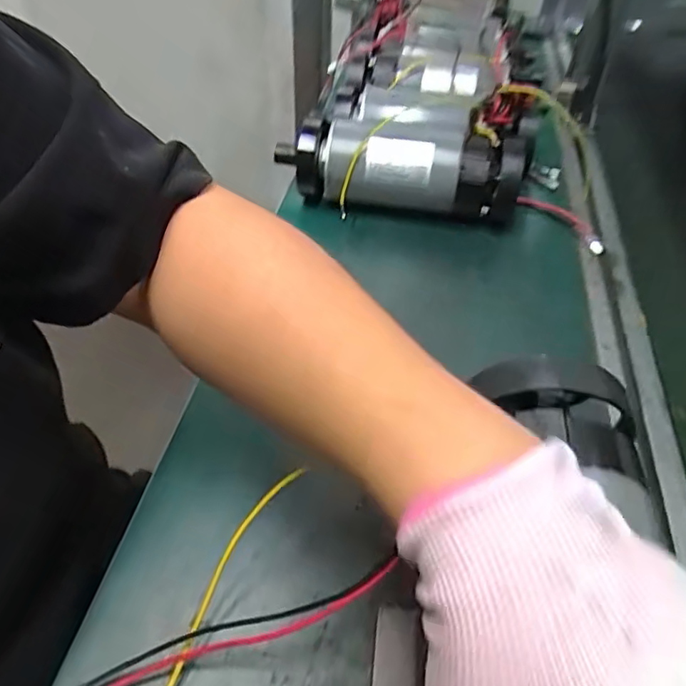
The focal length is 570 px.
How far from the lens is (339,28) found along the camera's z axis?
1.142 metres

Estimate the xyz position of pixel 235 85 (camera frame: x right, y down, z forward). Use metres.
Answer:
(-0.237, -0.569, 1.253)

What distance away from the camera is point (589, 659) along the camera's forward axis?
0.438ft

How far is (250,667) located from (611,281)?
42.5cm

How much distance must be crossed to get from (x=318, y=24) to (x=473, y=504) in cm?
110.5

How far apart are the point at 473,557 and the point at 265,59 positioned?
4.039 ft

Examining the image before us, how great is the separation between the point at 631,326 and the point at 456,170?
216 mm

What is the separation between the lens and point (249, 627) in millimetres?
288

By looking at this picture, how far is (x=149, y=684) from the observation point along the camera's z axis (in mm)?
300

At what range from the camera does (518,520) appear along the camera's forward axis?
0.145 metres

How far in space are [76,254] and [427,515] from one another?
0.651ft

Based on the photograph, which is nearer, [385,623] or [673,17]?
[385,623]

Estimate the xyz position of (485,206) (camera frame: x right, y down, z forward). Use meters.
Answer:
(0.145, -0.139, 0.577)

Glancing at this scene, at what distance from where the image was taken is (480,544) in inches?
5.67

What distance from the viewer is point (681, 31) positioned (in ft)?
3.521

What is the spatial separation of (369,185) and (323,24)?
63.7cm

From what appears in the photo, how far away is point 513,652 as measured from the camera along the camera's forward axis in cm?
13.7

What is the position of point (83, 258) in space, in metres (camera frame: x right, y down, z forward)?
(-0.119, -0.039, 0.263)

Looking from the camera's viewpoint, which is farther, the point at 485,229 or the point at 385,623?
the point at 485,229

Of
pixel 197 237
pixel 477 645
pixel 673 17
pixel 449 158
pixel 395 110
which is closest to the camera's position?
pixel 477 645

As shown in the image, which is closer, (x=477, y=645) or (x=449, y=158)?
(x=477, y=645)

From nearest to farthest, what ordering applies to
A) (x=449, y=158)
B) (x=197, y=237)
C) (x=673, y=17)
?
1. (x=197, y=237)
2. (x=449, y=158)
3. (x=673, y=17)

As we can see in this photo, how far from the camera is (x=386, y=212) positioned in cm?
59.1
